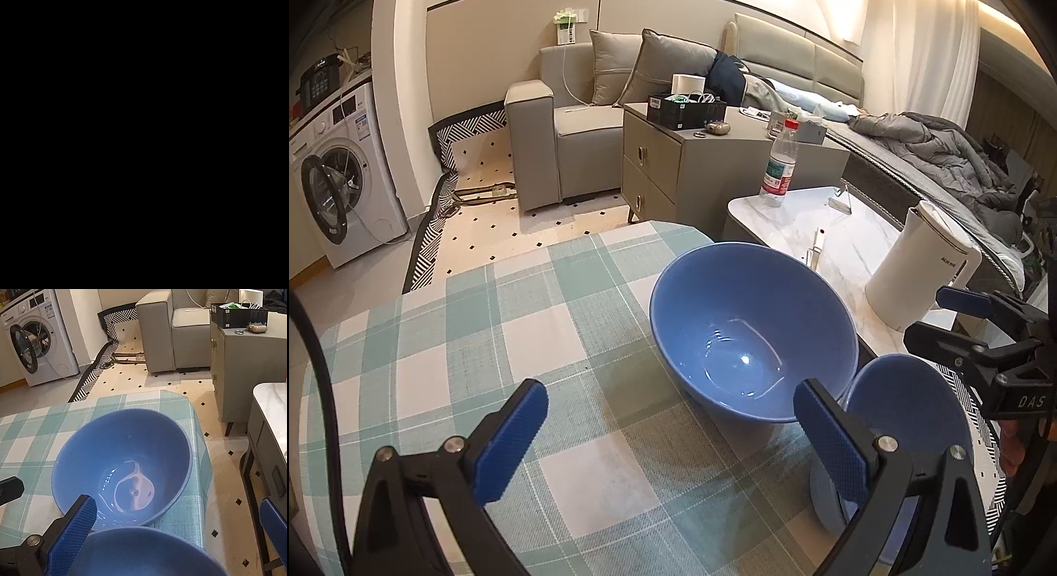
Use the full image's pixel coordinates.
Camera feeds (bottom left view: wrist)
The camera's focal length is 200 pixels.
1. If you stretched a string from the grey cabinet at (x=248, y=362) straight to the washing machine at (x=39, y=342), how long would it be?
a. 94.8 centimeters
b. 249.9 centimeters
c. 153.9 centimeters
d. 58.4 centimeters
c
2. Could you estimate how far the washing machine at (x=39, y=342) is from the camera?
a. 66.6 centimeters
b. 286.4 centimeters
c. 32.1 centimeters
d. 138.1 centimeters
d
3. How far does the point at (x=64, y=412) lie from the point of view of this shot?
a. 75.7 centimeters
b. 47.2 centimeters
b
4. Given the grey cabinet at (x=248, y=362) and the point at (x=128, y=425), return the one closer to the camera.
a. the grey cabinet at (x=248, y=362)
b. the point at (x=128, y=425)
b
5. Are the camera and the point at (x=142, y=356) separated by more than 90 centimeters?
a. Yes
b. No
a
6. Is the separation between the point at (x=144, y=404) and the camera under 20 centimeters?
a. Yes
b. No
b
